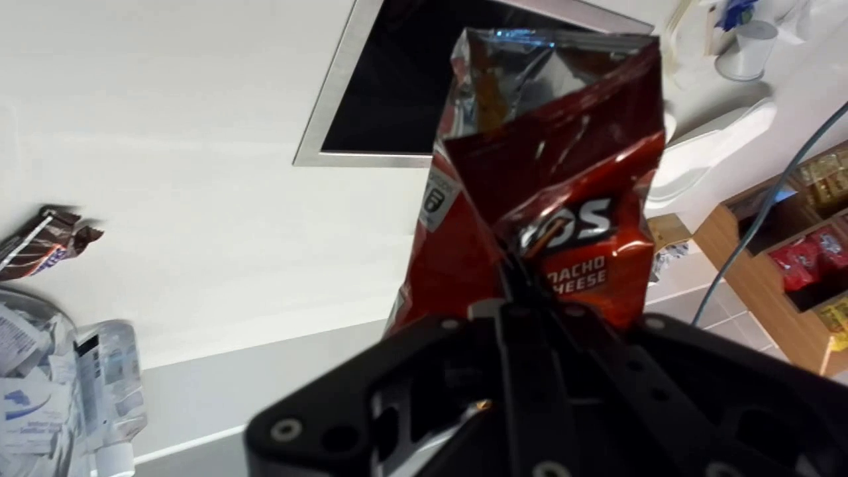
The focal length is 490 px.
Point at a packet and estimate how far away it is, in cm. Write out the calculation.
Location: (464, 258)
Edges: (428, 176), (645, 198)
Size in the image = sqrt((645 - 428)**2 + (198 - 176)**2) = 218 px
True size ~ 6.8 cm
Depth = focal length * true size / size in the image = 490 * 6.8 / 218 = 15.3 cm
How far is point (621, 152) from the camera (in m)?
0.143
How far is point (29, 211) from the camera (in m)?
0.327
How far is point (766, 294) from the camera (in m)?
1.013
